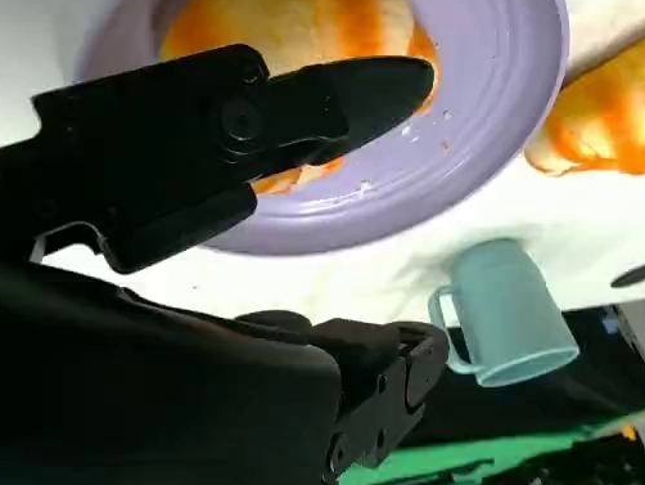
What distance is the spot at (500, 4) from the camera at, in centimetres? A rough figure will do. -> 19
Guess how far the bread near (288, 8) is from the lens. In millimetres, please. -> 149
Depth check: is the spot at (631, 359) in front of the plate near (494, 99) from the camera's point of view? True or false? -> false
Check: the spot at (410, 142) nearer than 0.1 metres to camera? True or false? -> false
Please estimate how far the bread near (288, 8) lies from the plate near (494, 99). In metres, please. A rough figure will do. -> 0.13
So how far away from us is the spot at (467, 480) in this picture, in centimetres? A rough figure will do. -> 123
